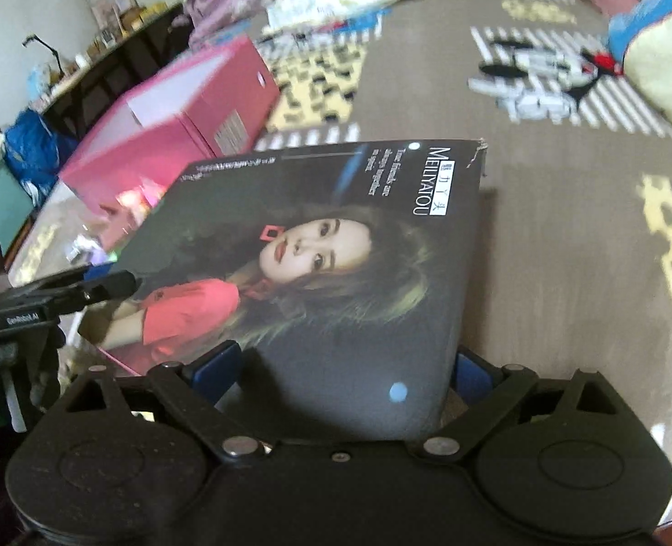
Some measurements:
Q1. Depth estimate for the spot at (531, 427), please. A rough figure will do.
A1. 54 millimetres

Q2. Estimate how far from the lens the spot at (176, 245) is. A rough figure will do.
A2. 198 millimetres

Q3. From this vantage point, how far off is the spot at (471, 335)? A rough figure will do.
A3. 197 millimetres

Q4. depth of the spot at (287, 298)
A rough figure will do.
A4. 144 millimetres

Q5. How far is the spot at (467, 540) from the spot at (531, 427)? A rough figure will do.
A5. 30 millimetres

